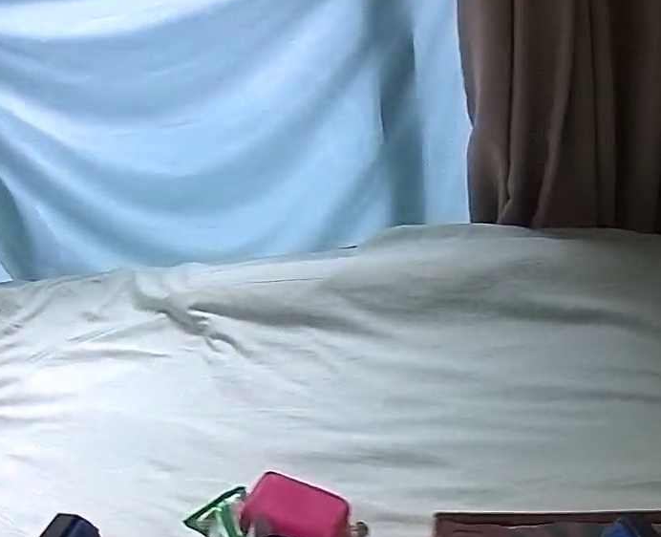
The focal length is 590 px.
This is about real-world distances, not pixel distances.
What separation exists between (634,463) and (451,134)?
70.5 centimetres

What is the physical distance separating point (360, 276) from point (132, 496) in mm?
423

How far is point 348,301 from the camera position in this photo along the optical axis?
80.0 cm

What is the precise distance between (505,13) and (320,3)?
14.16 inches

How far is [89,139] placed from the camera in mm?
1114

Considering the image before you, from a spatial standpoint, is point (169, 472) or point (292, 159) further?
point (292, 159)

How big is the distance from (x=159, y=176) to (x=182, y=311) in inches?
16.15

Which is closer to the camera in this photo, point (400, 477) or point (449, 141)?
point (400, 477)

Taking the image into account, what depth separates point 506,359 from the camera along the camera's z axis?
689mm

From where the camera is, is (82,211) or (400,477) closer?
(400,477)

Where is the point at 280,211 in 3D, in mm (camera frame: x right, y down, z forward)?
(-101, -116, 1179)

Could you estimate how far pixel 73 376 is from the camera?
2.644 ft

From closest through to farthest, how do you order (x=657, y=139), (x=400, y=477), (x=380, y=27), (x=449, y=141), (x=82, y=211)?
(x=400, y=477) < (x=657, y=139) < (x=380, y=27) < (x=449, y=141) < (x=82, y=211)

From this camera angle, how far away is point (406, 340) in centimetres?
74.7

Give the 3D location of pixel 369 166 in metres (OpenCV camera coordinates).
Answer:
(0.073, -0.197, 1.114)

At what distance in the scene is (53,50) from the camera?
1.004 meters

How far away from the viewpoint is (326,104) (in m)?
1.047

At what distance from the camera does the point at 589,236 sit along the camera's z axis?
79.9 centimetres

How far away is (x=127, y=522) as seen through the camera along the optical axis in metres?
0.589

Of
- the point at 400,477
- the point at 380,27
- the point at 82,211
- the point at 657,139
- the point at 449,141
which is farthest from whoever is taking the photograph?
the point at 82,211

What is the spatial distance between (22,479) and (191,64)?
0.757 meters

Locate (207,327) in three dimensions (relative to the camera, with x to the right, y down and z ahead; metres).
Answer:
(-0.178, 0.083, 0.830)

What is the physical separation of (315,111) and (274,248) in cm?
31.8
